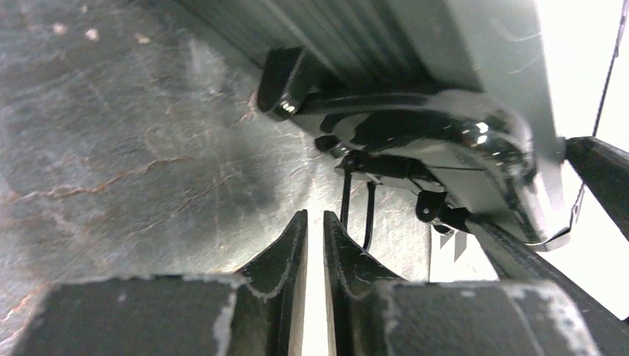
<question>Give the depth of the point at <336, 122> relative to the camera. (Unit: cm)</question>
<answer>About 8.9 cm from the camera.</answer>
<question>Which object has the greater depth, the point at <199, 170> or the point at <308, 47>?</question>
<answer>That's the point at <199, 170>.</answer>
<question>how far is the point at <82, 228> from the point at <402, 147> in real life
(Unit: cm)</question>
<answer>Close to 9.8 cm.</answer>
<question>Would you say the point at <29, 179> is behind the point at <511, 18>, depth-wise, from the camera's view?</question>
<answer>yes</answer>
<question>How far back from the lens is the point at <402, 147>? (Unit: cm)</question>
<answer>That's 8.5 cm.</answer>
